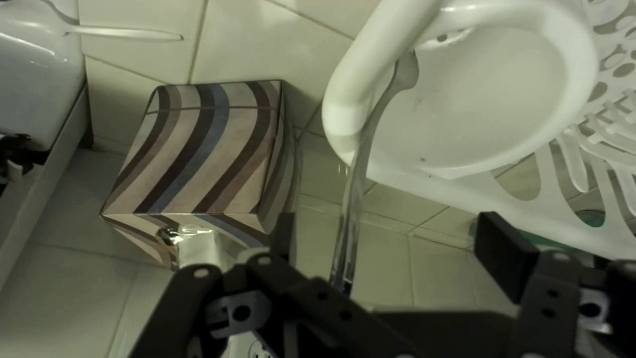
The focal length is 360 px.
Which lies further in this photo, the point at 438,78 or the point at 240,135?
the point at 240,135

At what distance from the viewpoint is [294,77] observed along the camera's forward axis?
306 millimetres

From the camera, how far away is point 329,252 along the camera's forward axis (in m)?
0.464

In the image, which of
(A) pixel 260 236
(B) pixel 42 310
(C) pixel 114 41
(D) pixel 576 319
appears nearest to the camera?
(D) pixel 576 319

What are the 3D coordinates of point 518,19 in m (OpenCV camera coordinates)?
(0.076, -0.062, 0.140)

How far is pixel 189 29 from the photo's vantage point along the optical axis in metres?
0.272

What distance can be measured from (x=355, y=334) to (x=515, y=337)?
0.107 feet

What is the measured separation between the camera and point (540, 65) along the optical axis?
17.8cm

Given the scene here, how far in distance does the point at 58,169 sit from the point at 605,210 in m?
0.483

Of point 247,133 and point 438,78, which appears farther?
point 247,133

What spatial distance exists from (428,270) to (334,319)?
47.8 cm

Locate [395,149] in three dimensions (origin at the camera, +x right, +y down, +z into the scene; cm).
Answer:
(4.5, -1.9, 21.8)

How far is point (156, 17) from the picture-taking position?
26.5 centimetres

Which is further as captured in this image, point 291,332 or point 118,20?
point 118,20

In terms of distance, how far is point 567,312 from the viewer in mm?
86

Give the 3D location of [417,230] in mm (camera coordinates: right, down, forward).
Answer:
(140, 70, 527)

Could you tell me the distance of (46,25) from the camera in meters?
0.282

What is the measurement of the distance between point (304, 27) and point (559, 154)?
0.835 ft

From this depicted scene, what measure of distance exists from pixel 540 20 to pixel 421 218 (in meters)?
0.378

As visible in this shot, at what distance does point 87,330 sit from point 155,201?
0.558ft

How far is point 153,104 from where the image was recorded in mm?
306

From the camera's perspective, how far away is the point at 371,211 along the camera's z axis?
0.492 meters

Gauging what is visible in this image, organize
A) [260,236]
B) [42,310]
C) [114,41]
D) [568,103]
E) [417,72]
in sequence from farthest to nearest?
[42,310]
[114,41]
[260,236]
[417,72]
[568,103]
